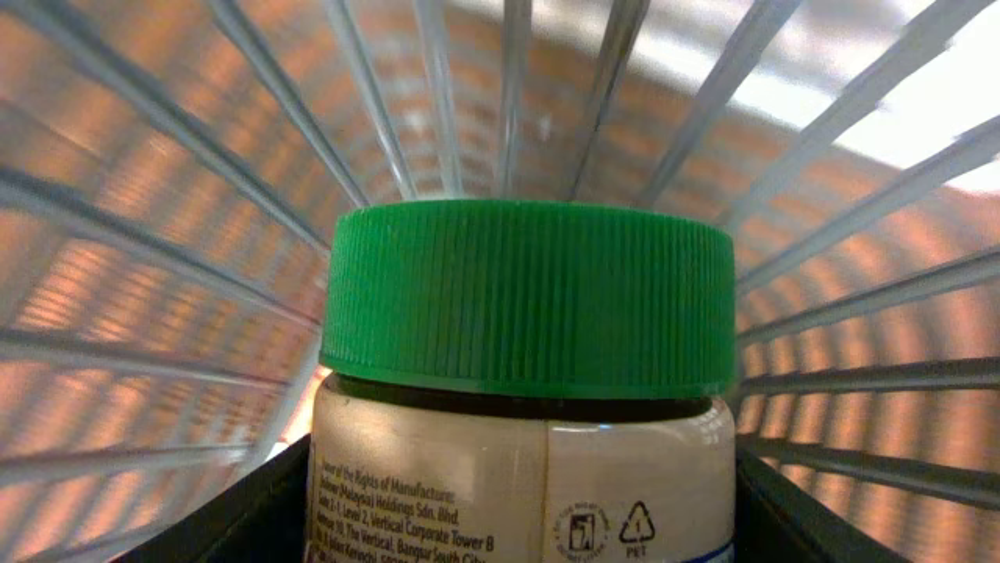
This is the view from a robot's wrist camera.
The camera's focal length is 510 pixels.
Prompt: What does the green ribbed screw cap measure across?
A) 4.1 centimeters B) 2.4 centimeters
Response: B

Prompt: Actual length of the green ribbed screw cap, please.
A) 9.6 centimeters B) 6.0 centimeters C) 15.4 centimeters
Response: B

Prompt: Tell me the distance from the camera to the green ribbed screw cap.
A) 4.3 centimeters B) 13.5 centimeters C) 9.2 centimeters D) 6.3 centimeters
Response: D

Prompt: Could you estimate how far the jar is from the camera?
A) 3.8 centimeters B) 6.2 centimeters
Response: B

